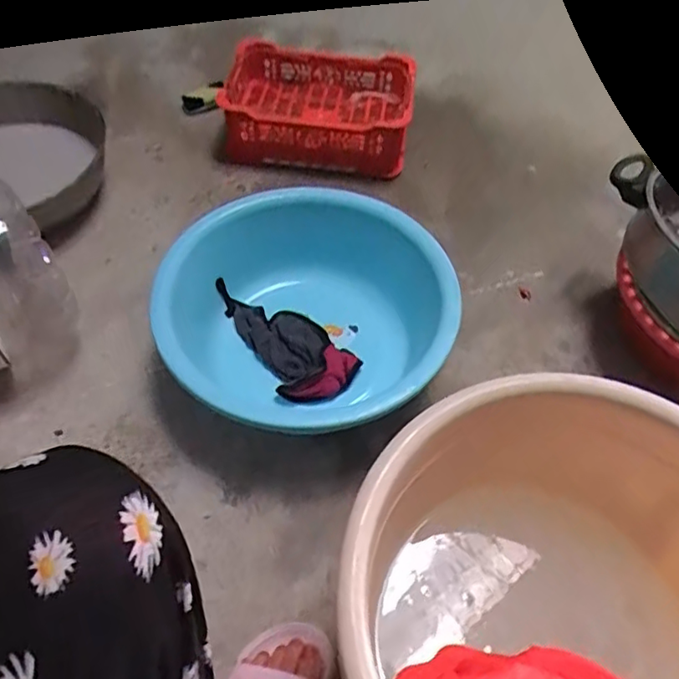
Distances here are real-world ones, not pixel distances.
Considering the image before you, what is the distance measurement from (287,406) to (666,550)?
17.16 inches

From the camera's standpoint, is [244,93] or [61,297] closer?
[61,297]

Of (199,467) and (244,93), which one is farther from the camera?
(244,93)

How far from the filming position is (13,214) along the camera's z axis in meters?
0.710

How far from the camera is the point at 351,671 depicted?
0.358 meters

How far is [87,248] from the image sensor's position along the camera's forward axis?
90.9 cm

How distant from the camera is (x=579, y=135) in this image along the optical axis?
1.247 metres

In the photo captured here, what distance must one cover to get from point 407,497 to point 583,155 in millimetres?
1014

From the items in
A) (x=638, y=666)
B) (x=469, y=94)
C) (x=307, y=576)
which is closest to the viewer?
(x=638, y=666)

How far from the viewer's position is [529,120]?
1.255 meters

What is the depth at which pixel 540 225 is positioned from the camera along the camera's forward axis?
3.276 ft

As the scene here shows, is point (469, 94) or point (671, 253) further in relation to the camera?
point (469, 94)

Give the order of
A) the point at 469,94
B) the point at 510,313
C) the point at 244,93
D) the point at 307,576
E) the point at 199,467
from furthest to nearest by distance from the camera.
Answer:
the point at 469,94 → the point at 244,93 → the point at 510,313 → the point at 199,467 → the point at 307,576

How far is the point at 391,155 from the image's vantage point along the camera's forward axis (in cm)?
106.0

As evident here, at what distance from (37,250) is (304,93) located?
630 millimetres

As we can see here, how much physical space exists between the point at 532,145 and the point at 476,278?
18.60 inches

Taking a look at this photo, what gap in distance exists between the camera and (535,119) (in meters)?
1.256

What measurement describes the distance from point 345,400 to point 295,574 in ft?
0.740

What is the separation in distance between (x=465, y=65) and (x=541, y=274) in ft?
2.077

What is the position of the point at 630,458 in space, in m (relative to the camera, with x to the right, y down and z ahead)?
(0.255, 0.104, 0.530)

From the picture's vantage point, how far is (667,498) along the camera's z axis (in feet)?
1.728

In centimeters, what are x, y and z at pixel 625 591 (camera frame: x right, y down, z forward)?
(26.2, 23.1, 55.3)

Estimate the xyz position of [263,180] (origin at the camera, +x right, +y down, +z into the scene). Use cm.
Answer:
(-13.6, -28.7, 108.9)
